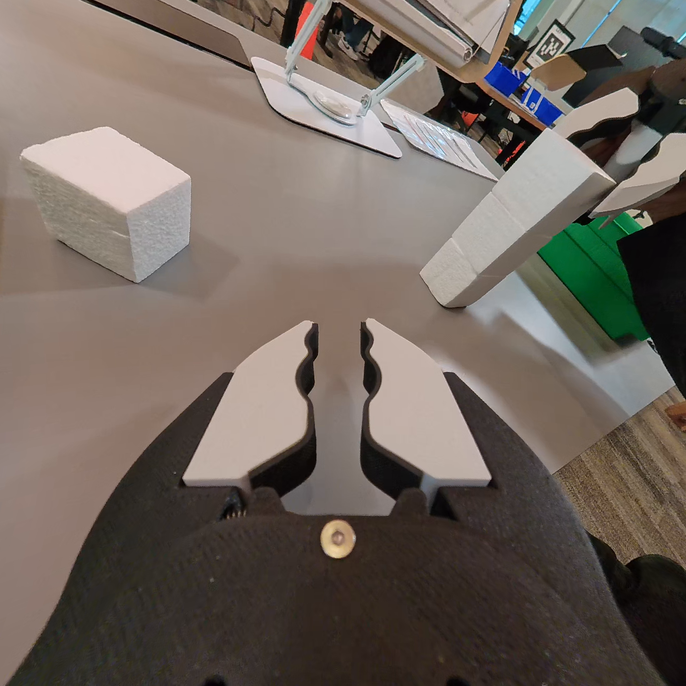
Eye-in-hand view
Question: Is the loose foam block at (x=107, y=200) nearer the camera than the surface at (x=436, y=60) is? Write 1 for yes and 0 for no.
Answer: 1

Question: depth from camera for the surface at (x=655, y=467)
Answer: 66.7 inches.

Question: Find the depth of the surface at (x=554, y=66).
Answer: 76.9 inches.

